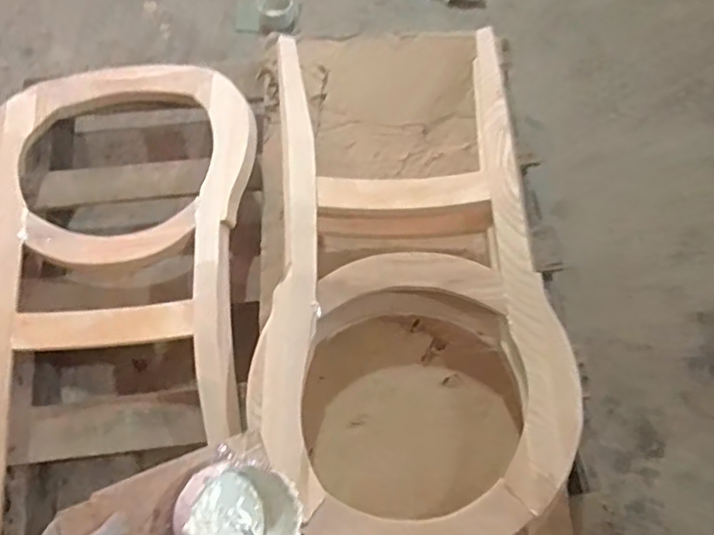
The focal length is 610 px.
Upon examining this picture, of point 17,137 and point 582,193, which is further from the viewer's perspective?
point 582,193

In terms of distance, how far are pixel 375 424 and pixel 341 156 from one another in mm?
525

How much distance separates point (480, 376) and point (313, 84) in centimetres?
68.0

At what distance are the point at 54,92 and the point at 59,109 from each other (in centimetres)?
4.7

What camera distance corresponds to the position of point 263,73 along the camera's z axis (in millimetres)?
1265

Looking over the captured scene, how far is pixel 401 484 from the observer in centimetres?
94.2

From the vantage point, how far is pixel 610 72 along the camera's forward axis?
1447 mm

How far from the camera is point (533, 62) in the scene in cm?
144.2

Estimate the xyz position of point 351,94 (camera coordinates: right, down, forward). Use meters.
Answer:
(-0.011, -0.353, 1.247)

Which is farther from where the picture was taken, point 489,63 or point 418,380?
point 489,63

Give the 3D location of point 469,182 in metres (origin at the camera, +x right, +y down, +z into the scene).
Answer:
(0.190, -0.144, 1.034)

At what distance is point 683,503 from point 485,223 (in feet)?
1.960

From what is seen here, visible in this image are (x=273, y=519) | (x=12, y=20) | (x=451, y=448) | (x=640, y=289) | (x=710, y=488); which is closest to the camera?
(x=273, y=519)

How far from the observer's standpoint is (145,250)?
40.47 inches

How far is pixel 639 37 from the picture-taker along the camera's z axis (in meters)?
1.507

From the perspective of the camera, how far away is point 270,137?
1207 millimetres

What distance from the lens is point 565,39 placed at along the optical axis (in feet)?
4.806

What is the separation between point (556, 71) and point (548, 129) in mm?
165

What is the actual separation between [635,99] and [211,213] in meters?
1.022

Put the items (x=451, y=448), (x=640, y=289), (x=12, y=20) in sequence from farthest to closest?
(x=12, y=20)
(x=640, y=289)
(x=451, y=448)

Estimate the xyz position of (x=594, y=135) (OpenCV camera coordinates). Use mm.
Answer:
(533, -296, 1381)

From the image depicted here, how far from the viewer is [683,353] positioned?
1167 millimetres

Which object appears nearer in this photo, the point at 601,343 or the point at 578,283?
the point at 601,343
